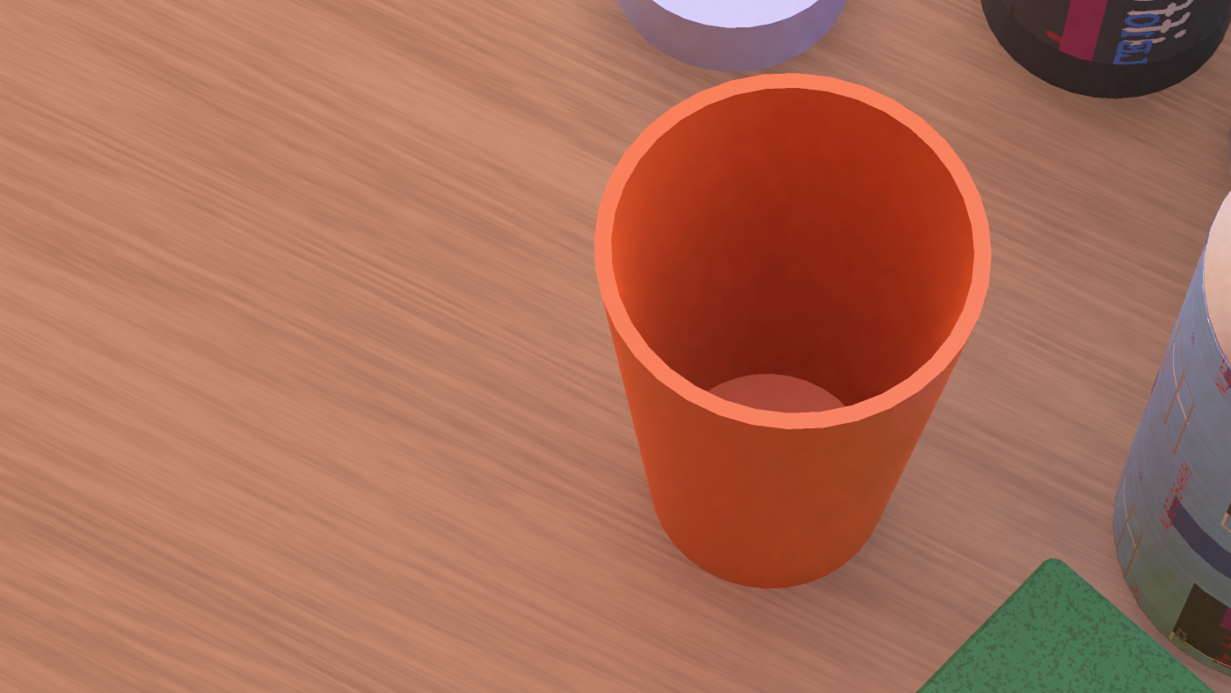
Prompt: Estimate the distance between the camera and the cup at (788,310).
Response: 25.7 inches.

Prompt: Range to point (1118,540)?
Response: 25.7 inches.

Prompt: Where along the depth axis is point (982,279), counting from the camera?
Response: 22.4 inches.

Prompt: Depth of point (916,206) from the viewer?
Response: 23.5 inches.

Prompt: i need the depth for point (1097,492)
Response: 26.3 inches.

